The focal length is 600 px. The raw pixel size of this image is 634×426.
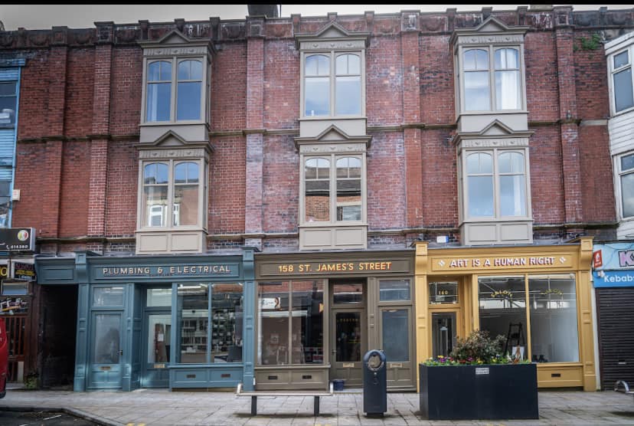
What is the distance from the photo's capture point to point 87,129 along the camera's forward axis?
59.2 ft

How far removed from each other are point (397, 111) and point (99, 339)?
34.9 feet

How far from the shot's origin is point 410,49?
17.5m

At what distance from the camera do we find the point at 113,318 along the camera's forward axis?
16969mm

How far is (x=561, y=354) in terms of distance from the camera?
16094 mm

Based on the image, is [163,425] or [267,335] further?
[267,335]

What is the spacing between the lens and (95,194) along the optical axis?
1753 centimetres

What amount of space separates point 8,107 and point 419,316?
13.7m

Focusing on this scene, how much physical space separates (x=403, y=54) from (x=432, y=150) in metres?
2.93

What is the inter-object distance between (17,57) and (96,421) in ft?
39.4

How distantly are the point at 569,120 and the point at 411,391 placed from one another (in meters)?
8.67

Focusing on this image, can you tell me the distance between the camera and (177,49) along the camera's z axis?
17625mm

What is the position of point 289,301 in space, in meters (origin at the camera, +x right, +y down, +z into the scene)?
(-0.75, 2.43, 16.58)

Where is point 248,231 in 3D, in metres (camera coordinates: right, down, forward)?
(-1.94, 0.53, 17.06)

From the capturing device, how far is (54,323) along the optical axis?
17656 millimetres

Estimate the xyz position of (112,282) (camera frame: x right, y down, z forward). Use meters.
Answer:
(-5.75, 1.95, 16.98)

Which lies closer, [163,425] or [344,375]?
[163,425]

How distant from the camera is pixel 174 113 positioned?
1755 centimetres

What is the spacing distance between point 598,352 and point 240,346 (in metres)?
9.54

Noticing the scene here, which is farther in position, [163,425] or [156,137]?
[156,137]

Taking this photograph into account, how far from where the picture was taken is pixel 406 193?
17.0m
